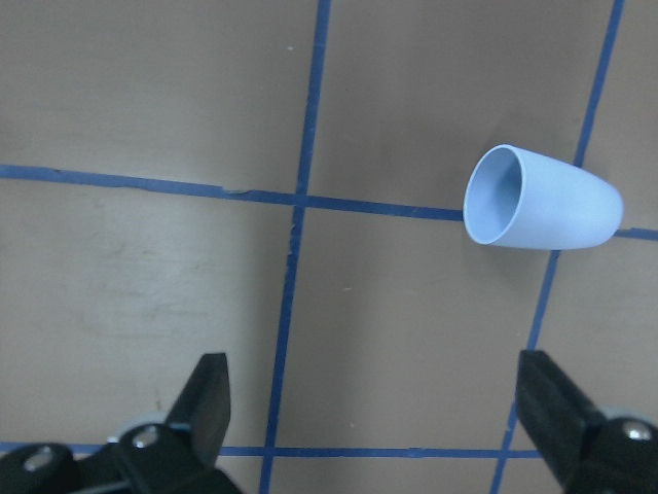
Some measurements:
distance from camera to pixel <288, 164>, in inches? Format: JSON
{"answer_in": 15.2}
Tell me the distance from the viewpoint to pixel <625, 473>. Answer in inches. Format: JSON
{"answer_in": 3.3}
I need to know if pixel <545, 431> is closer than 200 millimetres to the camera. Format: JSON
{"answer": true}
